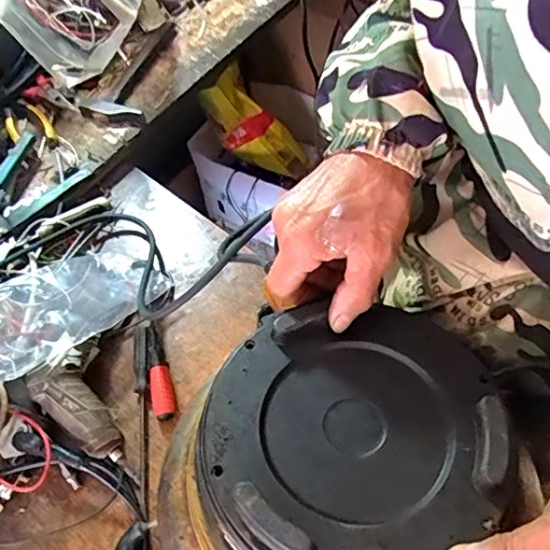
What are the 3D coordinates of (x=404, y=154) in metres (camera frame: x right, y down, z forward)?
(0.082, -0.076, 0.340)

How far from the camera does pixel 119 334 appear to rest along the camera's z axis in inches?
24.00

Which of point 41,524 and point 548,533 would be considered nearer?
point 548,533

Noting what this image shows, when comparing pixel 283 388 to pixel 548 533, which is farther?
pixel 283 388

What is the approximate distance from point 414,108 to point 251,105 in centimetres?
107.3

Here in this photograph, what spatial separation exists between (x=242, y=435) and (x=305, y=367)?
0.211 ft

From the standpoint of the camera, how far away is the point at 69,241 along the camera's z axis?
0.682 metres

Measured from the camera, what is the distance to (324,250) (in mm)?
341

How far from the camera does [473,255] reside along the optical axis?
0.381 m

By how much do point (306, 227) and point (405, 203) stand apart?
0.216 ft

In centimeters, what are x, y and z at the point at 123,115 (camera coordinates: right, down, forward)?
(-21.7, -22.7, 75.6)

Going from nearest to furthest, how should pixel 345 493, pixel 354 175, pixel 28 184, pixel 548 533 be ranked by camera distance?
pixel 548 533
pixel 345 493
pixel 354 175
pixel 28 184

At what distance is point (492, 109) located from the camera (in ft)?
0.864

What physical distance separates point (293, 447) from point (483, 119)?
21.5 cm

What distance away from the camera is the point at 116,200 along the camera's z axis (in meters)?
0.723

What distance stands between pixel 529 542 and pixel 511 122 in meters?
0.201

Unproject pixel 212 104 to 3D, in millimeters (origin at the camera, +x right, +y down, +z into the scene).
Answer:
(-154, -414, 1299)

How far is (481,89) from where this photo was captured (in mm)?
269

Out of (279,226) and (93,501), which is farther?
(93,501)

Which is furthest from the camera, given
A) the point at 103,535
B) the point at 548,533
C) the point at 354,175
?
the point at 103,535

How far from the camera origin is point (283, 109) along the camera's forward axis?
1544 millimetres

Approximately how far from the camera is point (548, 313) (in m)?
0.361

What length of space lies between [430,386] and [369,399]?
41 mm
